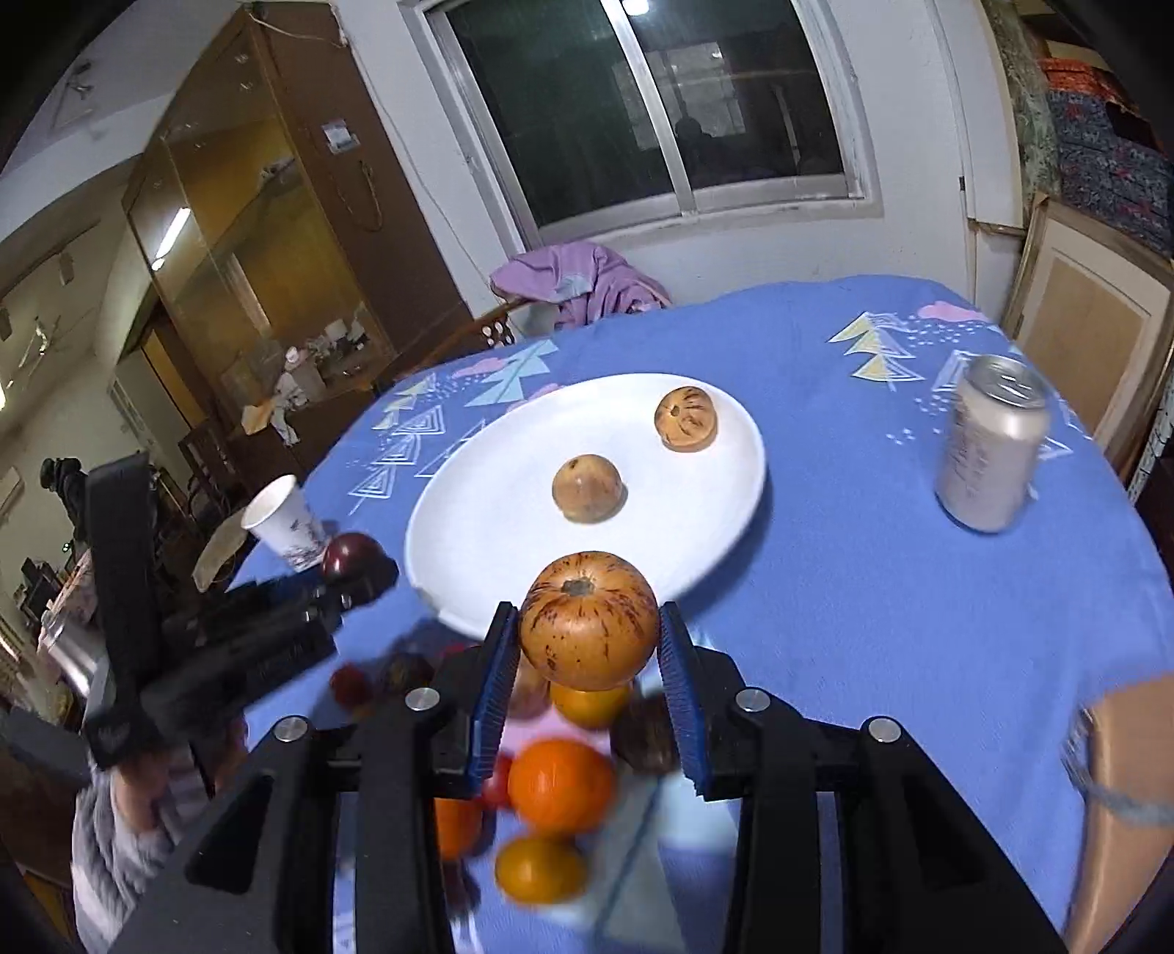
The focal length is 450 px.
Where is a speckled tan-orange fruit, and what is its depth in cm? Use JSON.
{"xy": [588, 627], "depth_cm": 10.5}
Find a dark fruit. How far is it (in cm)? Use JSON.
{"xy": [642, 740], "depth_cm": 17.8}
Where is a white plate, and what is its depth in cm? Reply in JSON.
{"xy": [486, 525], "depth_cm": 34.7}
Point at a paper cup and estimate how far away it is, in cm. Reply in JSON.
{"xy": [279, 518], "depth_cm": 35.5}
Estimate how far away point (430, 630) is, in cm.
29.3
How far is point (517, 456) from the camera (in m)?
0.390
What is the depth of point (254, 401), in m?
1.518
